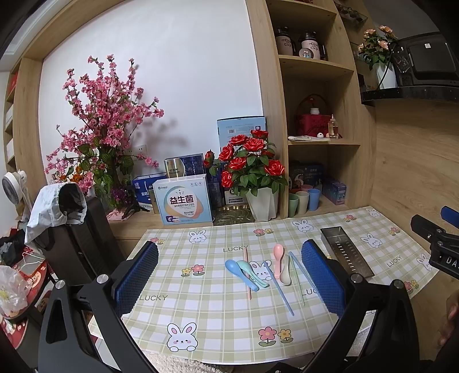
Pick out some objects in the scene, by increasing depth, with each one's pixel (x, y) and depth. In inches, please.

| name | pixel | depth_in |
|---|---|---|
| beige plastic spoon | [285, 278] | 18.1 |
| blue plastic spoon | [231, 265] | 20.7 |
| mint green spoon | [244, 265] | 20.7 |
| metal cutlery tray | [338, 245] | 20.9 |
| pink plastic spoon | [278, 249] | 22.6 |
| red rose potted plant | [251, 170] | 27.0 |
| plastic cup | [293, 200] | 31.5 |
| pink blossom plant | [110, 109] | 32.4 |
| plastic cup | [314, 194] | 32.9 |
| white and blue box | [185, 199] | 33.9 |
| plastic cup | [303, 196] | 34.0 |
| white and blue box | [228, 128] | 37.1 |
| white and blue box | [142, 184] | 41.0 |

